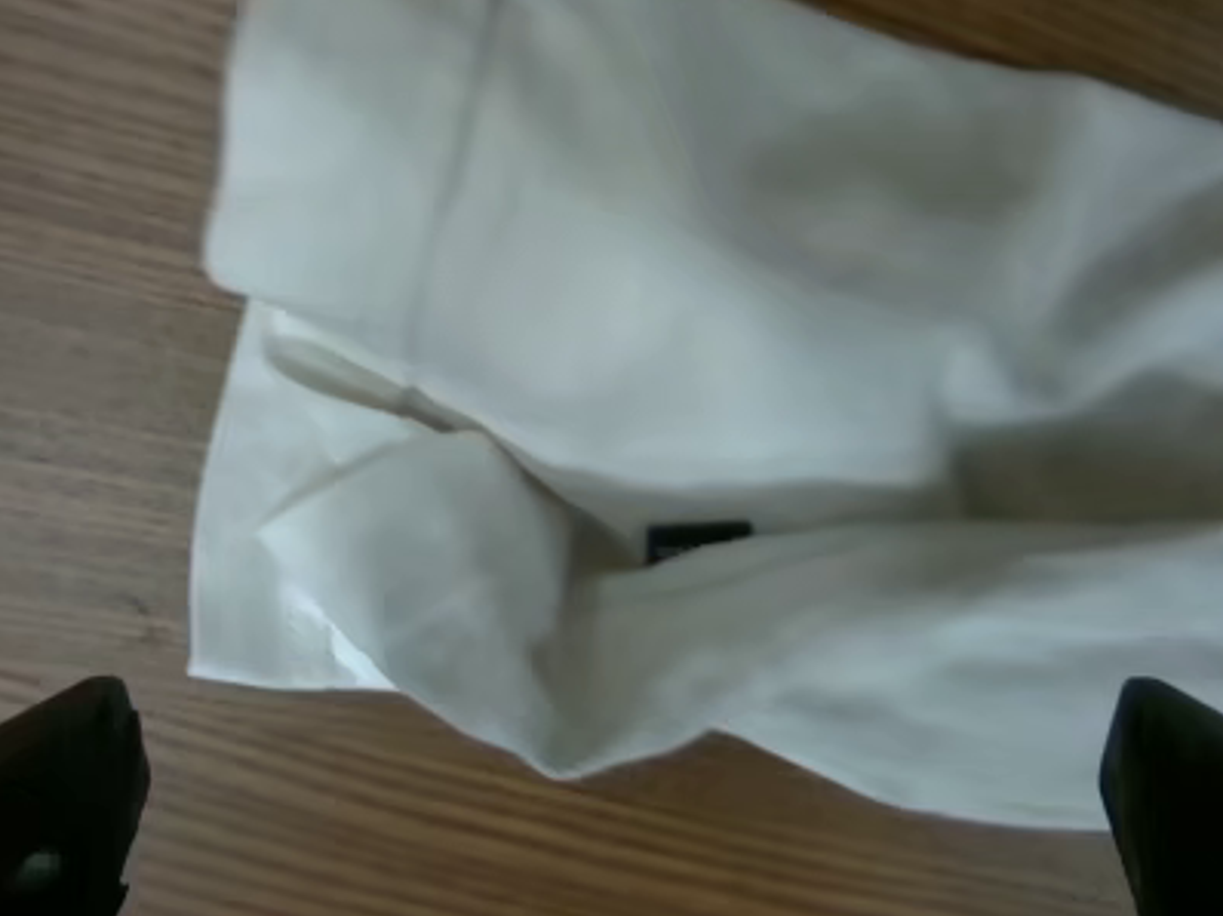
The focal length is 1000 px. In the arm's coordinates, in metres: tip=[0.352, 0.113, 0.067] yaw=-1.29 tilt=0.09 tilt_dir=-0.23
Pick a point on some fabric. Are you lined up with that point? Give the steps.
Fabric: pixel (1126, 382)
Where the gripper would land: (609, 417)
Gap right in the image ≈ 0.088 m
Gap up in the image ≈ 0.004 m
Image right, in the arm's axes = (cos(yaw), sin(yaw)) = (cos(-1.29), sin(-1.29)) = (0.277, -0.961)
Image up, in the arm's axes = (-sin(yaw), cos(yaw)) = (0.961, 0.277)
Move = gap right × image right + gap up × image up = 0.088 × (0.277, -0.961) + 0.004 × (0.961, 0.277) = (0.028, -0.083) m
Target = tip + move = (0.352, 0.113) + (0.028, -0.083) = (0.380, 0.030) m
Length of the move = √(0.028² + (-0.083)²) = 0.088 m
Lined up (within 0.02 m)? 0.088 ≥ 0.02, so no
